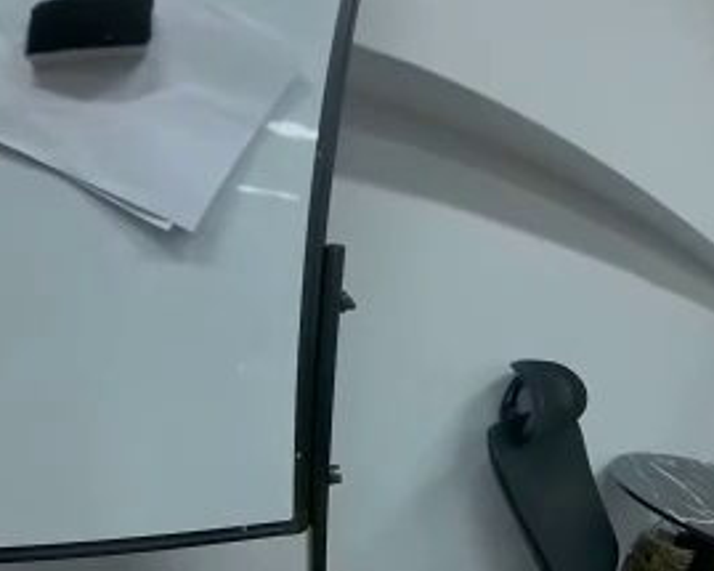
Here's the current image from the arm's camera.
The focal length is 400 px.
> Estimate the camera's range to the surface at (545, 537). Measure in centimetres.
It's roughly 59.0 centimetres from the lens.
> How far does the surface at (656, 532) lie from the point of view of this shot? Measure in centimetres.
That's 118.0 centimetres.
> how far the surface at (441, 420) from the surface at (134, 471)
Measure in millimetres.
Just about 649 millimetres.
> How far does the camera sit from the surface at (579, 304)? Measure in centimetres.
Somewhere near 98.8 centimetres.
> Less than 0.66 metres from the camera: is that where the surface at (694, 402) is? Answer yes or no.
no
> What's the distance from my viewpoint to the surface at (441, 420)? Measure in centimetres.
83.4 centimetres.
